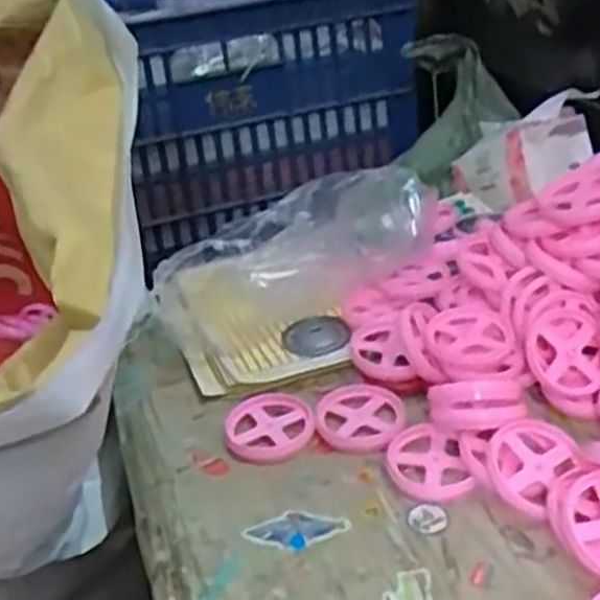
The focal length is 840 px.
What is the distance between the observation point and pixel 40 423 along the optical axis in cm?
42.9

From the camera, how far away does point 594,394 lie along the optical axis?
599mm

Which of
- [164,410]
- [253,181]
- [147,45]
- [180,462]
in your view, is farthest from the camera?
[253,181]

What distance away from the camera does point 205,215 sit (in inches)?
54.14

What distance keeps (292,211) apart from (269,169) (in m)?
0.587

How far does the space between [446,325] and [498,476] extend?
152mm

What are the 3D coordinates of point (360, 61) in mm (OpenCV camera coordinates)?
(97, -386, 1337)

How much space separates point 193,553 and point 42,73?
399mm

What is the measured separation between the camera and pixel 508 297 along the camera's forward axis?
0.650 metres

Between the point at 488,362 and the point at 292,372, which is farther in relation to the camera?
the point at 292,372

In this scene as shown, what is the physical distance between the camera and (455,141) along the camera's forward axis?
1018 mm

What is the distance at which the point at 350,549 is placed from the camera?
20.26 inches

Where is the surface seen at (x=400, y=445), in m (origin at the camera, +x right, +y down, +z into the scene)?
(0.070, 0.101, 0.585)

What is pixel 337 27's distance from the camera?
1.294m

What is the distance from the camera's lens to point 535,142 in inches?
34.74

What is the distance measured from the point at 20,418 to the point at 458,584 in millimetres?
259

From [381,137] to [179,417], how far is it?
2.907ft

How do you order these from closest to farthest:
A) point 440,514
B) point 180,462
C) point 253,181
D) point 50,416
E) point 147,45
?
point 50,416 < point 440,514 < point 180,462 < point 147,45 < point 253,181

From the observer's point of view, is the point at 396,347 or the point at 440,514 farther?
the point at 396,347

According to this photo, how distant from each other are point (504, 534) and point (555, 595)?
0.172 feet

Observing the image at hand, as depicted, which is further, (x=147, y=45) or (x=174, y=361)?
(x=147, y=45)

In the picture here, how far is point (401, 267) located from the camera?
0.747 m

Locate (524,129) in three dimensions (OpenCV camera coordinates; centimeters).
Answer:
(23.9, -18.3, 88.6)
